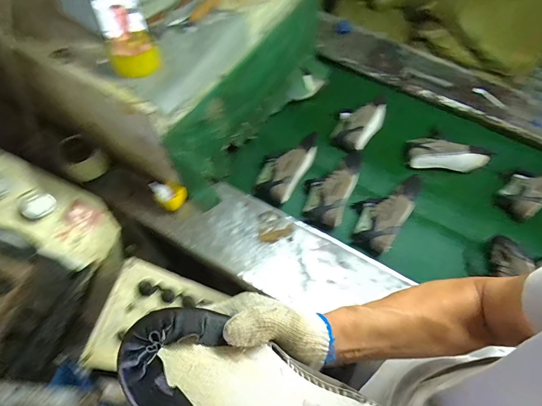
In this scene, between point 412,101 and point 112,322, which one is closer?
point 112,322

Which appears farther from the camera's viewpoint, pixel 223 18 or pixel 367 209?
pixel 367 209

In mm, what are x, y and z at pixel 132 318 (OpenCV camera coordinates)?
(-312, 260, 684)

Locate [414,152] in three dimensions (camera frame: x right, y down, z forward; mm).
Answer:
(494, -173, 1028)

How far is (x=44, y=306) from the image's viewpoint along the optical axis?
2.333ft

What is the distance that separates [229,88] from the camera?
0.85m

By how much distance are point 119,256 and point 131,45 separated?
23.00 inches

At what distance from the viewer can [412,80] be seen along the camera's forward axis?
1.18 m

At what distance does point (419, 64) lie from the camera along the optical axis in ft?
4.11

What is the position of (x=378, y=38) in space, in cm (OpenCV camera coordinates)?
(45.1, -68.7, 125.0)

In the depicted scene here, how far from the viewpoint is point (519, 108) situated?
1.14 metres

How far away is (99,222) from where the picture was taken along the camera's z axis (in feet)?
2.91

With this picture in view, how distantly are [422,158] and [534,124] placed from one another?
1.911ft

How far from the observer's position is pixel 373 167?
1.05m

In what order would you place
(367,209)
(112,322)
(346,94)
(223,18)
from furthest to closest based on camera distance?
1. (346,94)
2. (367,209)
3. (223,18)
4. (112,322)

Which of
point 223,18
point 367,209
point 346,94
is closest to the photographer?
point 223,18

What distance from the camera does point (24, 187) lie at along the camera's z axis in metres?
0.78

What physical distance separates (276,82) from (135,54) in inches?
21.56

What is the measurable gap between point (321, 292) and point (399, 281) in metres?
0.21

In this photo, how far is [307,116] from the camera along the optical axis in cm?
121.3

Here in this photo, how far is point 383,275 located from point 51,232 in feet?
2.90

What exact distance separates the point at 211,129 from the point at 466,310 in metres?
0.75

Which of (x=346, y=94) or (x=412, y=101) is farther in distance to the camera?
(x=346, y=94)
